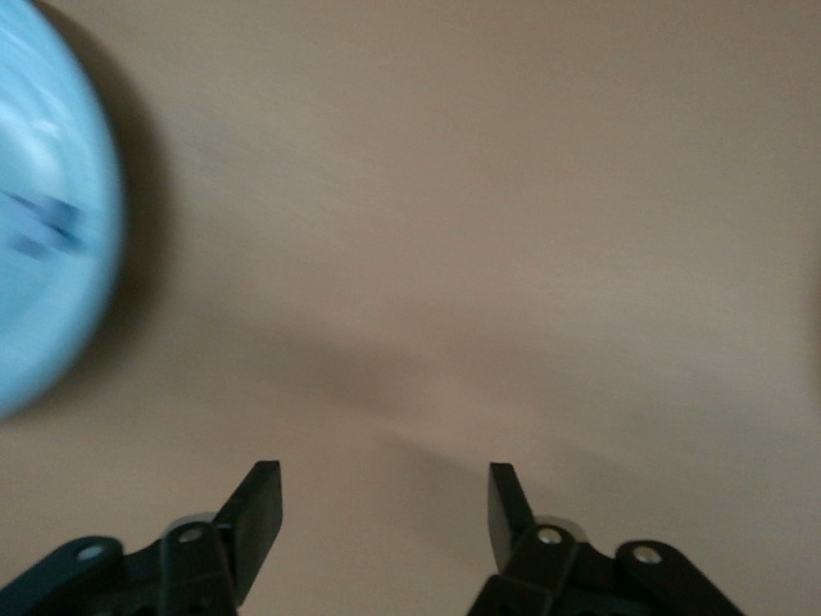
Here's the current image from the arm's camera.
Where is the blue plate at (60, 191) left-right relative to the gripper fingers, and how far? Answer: left: 5.6 in
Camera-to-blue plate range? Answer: about 8.3 in
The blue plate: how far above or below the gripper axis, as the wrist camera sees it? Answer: up: 4.3 in
